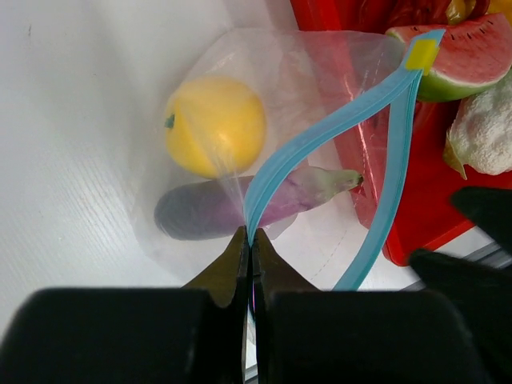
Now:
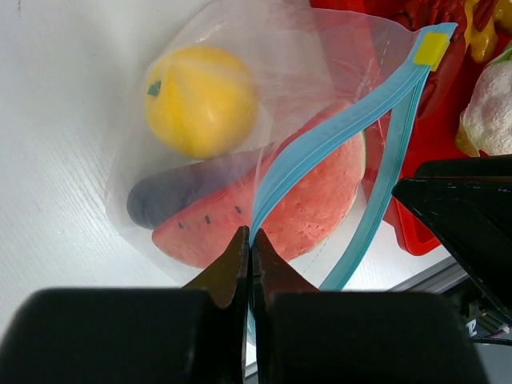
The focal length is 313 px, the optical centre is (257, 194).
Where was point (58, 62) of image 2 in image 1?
[63, 80]
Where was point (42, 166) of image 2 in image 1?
[46, 176]
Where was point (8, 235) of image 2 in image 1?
[12, 239]
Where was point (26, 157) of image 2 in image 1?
[31, 167]
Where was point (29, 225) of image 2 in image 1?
[32, 230]
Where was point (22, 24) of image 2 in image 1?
[31, 47]
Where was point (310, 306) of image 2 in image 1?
on the gripper
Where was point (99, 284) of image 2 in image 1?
[96, 288]
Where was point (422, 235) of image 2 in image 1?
[407, 247]
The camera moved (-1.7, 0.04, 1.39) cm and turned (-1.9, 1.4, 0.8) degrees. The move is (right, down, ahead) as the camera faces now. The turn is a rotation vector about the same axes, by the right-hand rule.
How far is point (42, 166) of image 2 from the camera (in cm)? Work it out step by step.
Same point in image 1: (46, 176)
Lens distortion: small
With the camera's turn undone = (46, 176) rotated by (1.9, -1.4, -0.8) degrees = (34, 168)
Shift in x = 34 - 42 = -8 px, too small to triangulate
Estimated depth ≈ 24.3 cm
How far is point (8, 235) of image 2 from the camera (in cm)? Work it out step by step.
Same point in image 1: (12, 239)
Lens distortion: small
With the camera's turn undone = (12, 239) rotated by (1.9, -1.4, -0.8) degrees = (1, 233)
Shift in x = 1 - 8 = -7 px, too small to triangulate
Estimated depth ≈ 24.8 cm
